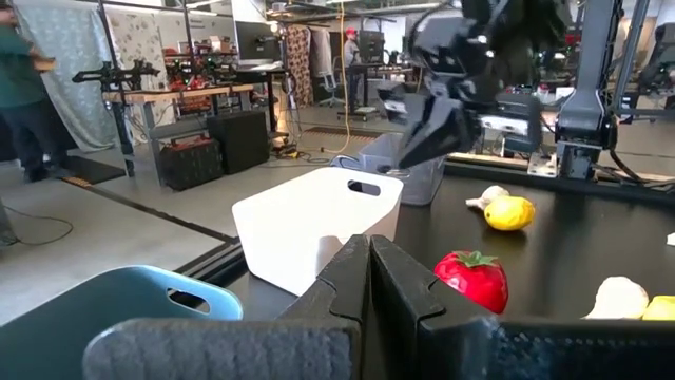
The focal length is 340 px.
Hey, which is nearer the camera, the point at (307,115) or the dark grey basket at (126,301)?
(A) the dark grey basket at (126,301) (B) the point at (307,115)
(A)
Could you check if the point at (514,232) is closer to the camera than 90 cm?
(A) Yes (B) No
(A)
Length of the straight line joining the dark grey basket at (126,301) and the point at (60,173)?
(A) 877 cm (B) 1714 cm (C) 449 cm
(C)
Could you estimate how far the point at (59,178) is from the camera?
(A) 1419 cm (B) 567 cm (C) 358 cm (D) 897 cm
(C)
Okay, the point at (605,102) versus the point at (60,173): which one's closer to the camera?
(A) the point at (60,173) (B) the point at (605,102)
(B)
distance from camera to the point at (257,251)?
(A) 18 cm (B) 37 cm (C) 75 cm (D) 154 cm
(B)
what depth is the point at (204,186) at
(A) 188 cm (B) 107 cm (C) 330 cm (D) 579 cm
(C)
